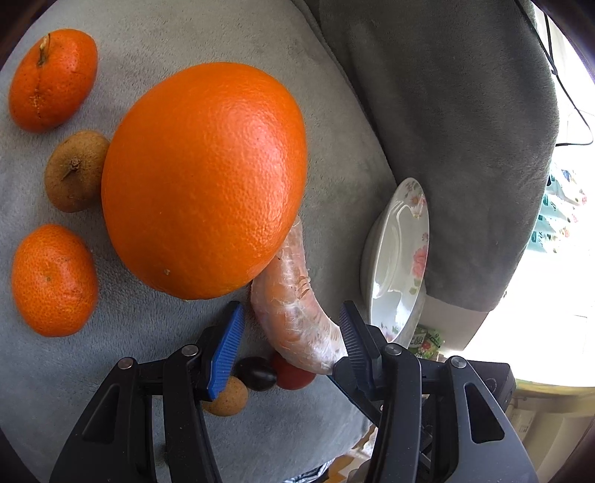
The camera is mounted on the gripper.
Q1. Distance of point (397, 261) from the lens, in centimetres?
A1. About 27.5 centimetres.

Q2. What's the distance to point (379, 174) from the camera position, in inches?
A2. About 8.6 inches.

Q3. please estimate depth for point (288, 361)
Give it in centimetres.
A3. About 12.1 centimetres.

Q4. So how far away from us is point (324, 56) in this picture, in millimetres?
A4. About 140 millimetres.

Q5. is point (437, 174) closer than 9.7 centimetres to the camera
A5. No.

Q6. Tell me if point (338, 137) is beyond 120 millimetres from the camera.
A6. Yes.

